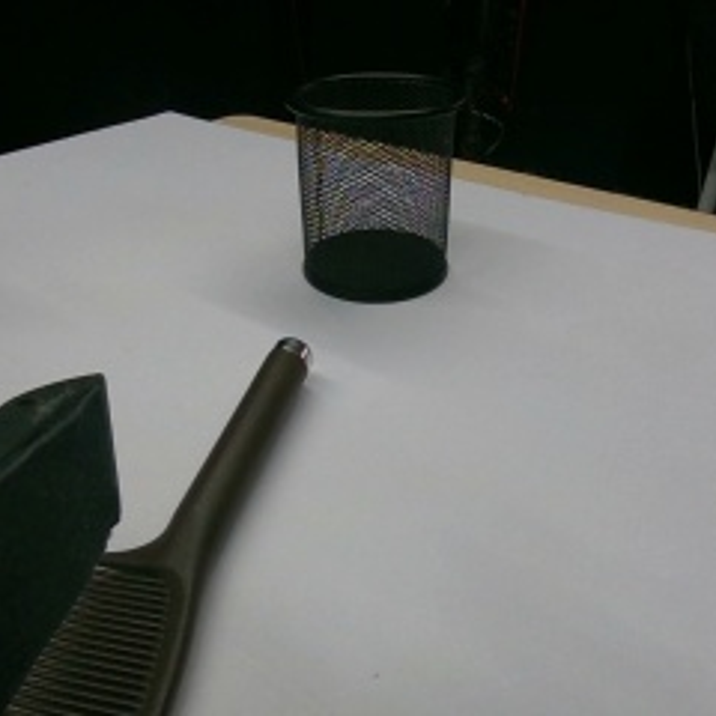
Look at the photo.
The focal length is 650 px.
If the arms must not cross, with one working from the image's left and the other from its right, which object goes to the right arm, the cup or the comb?
=> the cup
Pushing a blind up over this picture from the bottom, which disappears first: the cup or the comb?
=> the comb
Would the comb lead if the cup and the comb got reeled in toward the camera together?
=> yes
If the camera wanted to lean toward the comb, which way would it lean, left or right?
=> left
If an editor dragged the two together until they overlapped, respecting occlusion by depth, which of the comb or the cup would stay fully visible?
=> the comb
